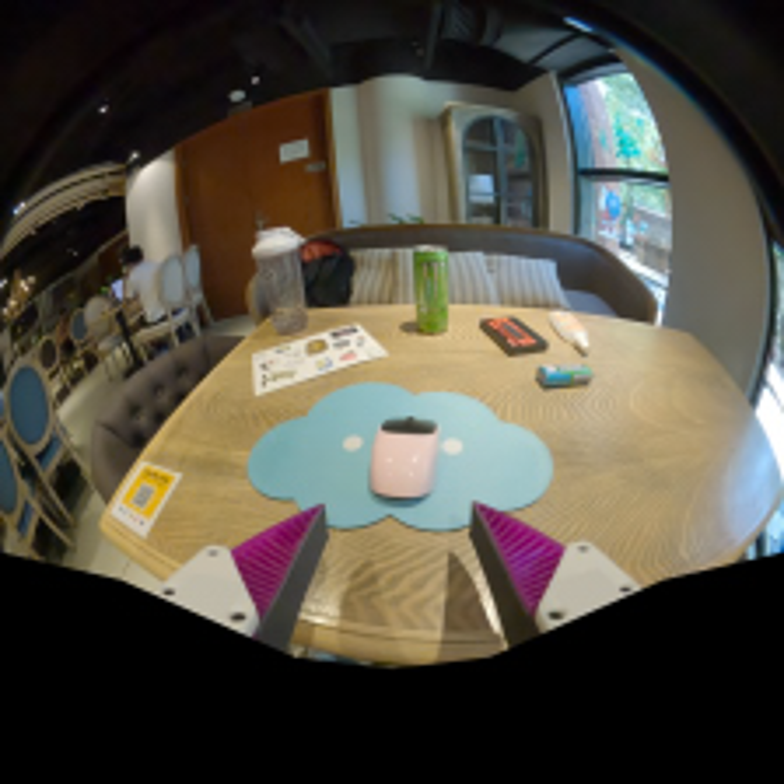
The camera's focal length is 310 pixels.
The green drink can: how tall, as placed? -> Its top is 14.6 cm up.
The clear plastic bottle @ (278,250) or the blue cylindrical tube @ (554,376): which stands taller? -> It's the clear plastic bottle.
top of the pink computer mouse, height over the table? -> It reaches 3.4 cm.
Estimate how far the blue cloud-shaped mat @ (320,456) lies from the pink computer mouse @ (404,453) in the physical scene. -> That's roughly 9.8 cm.
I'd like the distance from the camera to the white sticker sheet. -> It's about 51.2 cm away.
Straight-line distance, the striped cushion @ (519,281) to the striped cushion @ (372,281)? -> My estimate is 64.9 cm.
